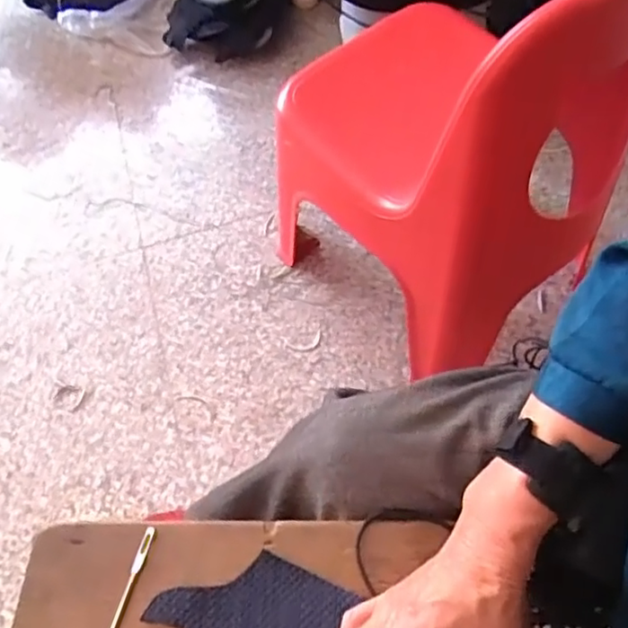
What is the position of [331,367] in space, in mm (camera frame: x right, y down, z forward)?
(27, 82, 935)

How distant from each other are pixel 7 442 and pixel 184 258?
38.8 centimetres

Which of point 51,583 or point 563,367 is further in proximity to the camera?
point 51,583

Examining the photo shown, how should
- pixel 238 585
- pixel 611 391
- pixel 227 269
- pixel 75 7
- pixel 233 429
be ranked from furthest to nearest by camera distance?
pixel 75 7
pixel 227 269
pixel 233 429
pixel 238 585
pixel 611 391

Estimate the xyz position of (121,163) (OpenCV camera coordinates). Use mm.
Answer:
(-369, -293, 1179)

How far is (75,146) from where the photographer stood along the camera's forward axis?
1.222 m

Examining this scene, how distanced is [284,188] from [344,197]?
15.5cm

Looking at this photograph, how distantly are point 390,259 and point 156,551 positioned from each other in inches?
16.41

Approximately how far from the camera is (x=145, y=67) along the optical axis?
52.95 inches

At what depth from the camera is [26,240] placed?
110.7 centimetres

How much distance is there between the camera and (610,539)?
14.56 inches

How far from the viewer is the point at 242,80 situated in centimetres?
130.6

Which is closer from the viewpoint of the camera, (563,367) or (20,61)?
(563,367)

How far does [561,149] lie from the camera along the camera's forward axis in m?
1.061

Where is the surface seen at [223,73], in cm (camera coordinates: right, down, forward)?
(-19.6, -52.4, 130.8)

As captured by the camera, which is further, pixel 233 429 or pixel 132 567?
pixel 233 429

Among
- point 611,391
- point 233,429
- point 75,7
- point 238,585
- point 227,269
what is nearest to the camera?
point 611,391

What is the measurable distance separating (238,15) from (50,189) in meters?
0.567

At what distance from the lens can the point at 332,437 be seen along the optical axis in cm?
43.0

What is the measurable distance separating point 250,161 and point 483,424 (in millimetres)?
863

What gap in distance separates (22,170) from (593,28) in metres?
1.098

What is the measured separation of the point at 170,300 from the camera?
3.335ft

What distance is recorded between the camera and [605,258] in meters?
0.350
